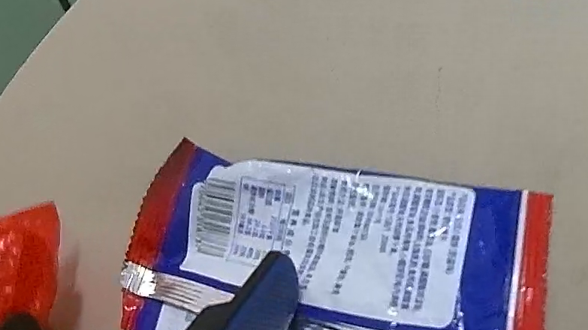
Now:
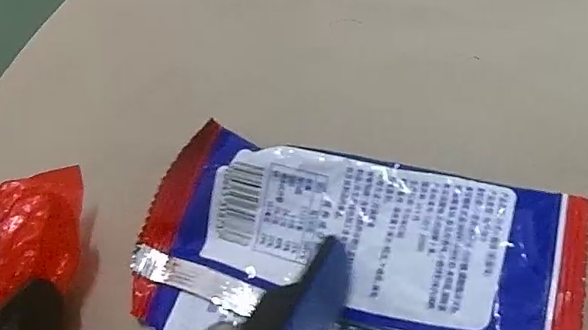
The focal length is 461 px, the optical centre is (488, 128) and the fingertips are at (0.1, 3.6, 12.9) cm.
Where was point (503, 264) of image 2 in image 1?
[464, 261]
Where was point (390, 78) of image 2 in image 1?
[357, 88]
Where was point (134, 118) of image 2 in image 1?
[117, 143]
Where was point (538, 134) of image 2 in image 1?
[500, 134]
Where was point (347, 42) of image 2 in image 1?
[315, 55]
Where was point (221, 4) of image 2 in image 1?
[198, 25]
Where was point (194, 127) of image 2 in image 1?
[171, 147]
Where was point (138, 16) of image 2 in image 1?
[120, 42]
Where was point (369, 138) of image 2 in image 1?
[339, 147]
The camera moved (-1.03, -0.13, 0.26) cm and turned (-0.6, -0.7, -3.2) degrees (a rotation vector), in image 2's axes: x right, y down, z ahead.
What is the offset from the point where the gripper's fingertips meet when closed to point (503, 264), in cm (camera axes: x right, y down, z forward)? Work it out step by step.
Match in image 1: (464, 261)
Lens distortion: small
Without the rotation = (464, 261) rotated by (0.6, 0.7, 3.2) degrees = (462, 254)
Disparity in x = 462 - 503 = -41 px
Pixels from centre = 462 - 488 = -26 px
Depth = (focal length * move right - pixels from centre * move ahead) / disparity = (461 * (-1.03) - (-26) * 0.26) / (-41) = (-474.83 - (-6.76)) / (-41) = -468.07 / (-41) = 11.4 cm
Right of the camera = (x - centre x) * depth / focal length = (503 - 488) * 11.4 / 461 = 0.4 cm
Down from the camera = (y - centre y) * depth / focal length = (264 - 128) * 11.4 / 461 = 3.4 cm
From the fingertips = (right, down, depth) - fingertips = (0.4, 3.4, 11.4) - (0.1, 3.6, 12.9) = (0.3, -0.2, -1.5) cm
Between the fingers? yes
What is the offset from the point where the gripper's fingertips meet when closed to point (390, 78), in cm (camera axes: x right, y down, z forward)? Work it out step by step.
Match in image 1: (357, 88)
Lens distortion: too large to triangulate
Estimated depth ≈ 15.9 cm
Right of the camera = (x - centre x) * depth / focal length = (390 - 488) * 15.9 / 461 = -3.4 cm
Down from the camera = (y - centre y) * depth / focal length = (78 - 128) * 15.9 / 461 = -1.7 cm
From the fingertips = (right, down, depth) - fingertips = (-3.4, -1.7, 15.9) - (0.1, 3.6, 12.9) = (-3.5, -5.3, 3.0) cm
Between the fingers? no
